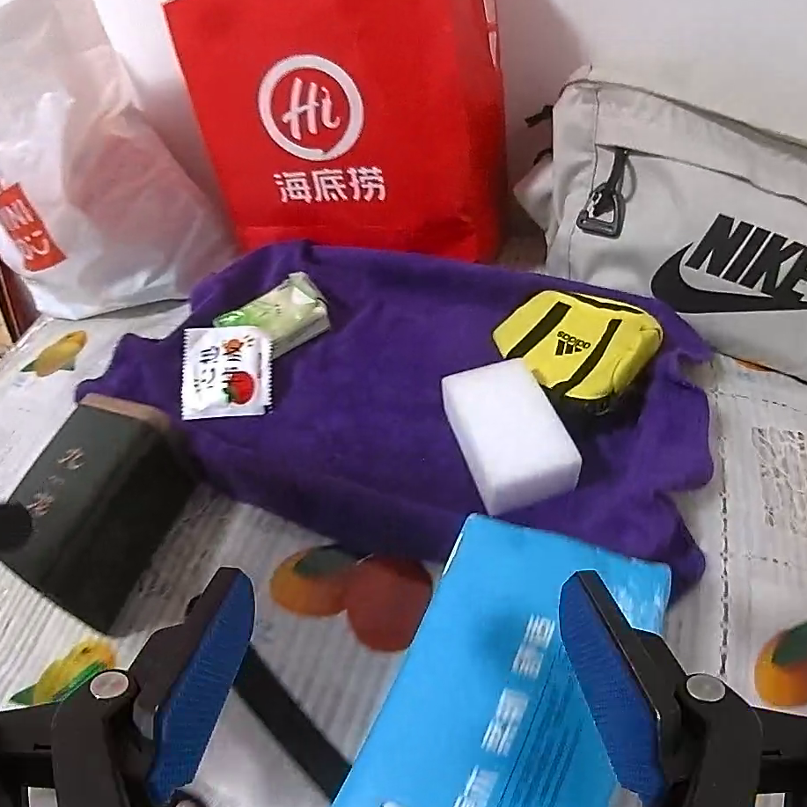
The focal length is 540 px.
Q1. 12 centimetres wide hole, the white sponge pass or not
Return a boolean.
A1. true

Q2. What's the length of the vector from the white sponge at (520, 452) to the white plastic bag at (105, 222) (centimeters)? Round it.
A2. 38 centimetres

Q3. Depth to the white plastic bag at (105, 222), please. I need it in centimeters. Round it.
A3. 38 centimetres

